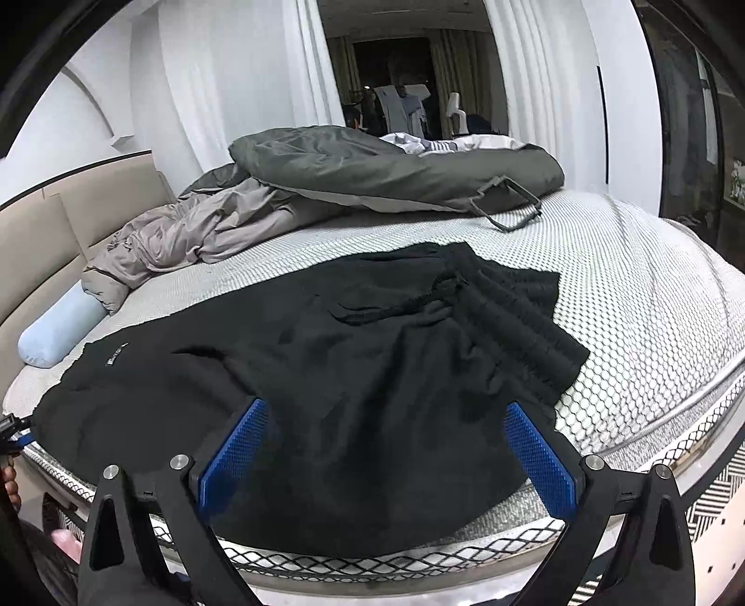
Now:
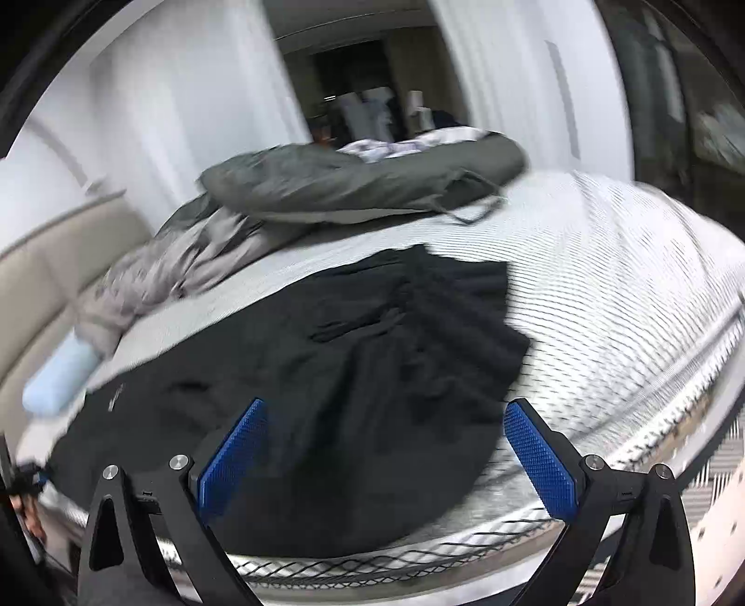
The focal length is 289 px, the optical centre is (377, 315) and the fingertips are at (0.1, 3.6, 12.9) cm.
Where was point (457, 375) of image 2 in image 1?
[511, 376]
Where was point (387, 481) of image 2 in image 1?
[430, 479]
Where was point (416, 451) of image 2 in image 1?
[463, 449]
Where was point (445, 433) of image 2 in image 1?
[493, 435]
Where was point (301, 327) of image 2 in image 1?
[330, 307]
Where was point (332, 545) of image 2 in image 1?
[363, 544]
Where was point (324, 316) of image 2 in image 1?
[357, 299]
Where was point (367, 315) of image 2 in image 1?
[405, 304]
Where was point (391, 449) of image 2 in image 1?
[435, 445]
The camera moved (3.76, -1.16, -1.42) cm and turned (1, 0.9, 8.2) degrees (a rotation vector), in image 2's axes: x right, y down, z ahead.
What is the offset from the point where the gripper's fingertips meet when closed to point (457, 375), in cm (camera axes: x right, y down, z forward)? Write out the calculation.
Same point in image 1: (511, 376)
Lens distortion: too large to triangulate
Depth by eye ≈ 20.0 cm
Right of the camera ≈ 5.8 cm
Down from the camera ≈ 4.3 cm
Offset = (right, down, depth) − fingertips = (5.8, 4.3, 20.0) − (0.1, 3.6, 12.9) = (5.7, 0.7, 7.1) cm
Between the fingers? no
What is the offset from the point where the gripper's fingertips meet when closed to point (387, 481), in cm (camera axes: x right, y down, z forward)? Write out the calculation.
Same point in image 1: (430, 479)
Lens distortion: too large to triangulate
Depth by eye ≈ 16.8 cm
Right of the camera ≈ 0.6 cm
Down from the camera ≈ 10.9 cm
Offset = (right, down, depth) − fingertips = (0.6, 10.9, 16.8) − (0.1, 3.6, 12.9) = (0.5, 7.3, 3.9) cm
Between the fingers? no
